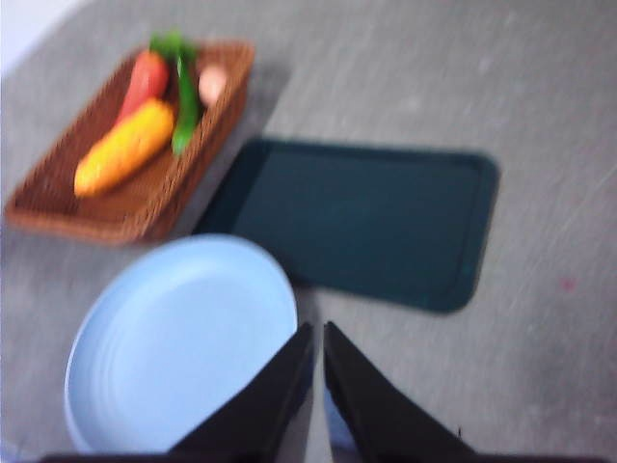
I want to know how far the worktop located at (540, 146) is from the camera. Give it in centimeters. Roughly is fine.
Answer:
Somewhere near 38 centimeters.
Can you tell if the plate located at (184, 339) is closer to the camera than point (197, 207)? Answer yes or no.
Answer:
Yes
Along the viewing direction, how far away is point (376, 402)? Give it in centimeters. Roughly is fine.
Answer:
Roughly 8 centimeters from the viewpoint.
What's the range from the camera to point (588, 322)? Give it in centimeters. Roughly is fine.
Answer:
I'd estimate 29 centimeters.
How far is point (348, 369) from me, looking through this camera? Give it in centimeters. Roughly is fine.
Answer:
The depth is 9 centimeters.
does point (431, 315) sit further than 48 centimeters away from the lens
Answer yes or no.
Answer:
No
